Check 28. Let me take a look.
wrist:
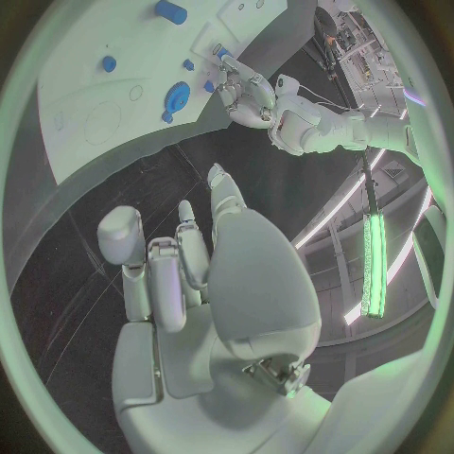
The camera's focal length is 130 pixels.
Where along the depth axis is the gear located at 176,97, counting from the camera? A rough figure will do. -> 19 cm
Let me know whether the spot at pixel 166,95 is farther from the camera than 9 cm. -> Yes
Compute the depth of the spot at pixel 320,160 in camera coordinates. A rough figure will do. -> 88 cm
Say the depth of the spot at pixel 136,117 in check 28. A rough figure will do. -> 17 cm
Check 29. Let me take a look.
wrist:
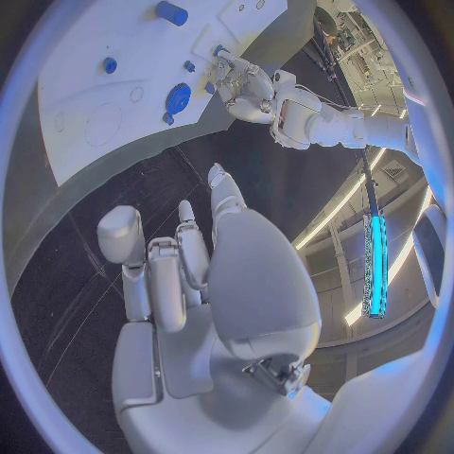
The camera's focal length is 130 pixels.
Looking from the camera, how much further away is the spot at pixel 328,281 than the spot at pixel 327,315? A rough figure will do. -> 36 cm
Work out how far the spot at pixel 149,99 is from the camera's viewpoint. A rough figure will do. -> 16 cm
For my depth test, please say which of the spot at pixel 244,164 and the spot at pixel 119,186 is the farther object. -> The spot at pixel 244,164
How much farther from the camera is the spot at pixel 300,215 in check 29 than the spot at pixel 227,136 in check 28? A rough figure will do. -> 30 cm
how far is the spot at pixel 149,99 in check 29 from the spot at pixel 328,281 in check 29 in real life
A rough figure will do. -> 341 cm
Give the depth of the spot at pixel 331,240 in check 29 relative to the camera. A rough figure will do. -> 230 cm
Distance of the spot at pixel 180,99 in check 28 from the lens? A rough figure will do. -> 20 cm
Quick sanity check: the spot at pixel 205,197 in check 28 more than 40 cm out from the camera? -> Yes
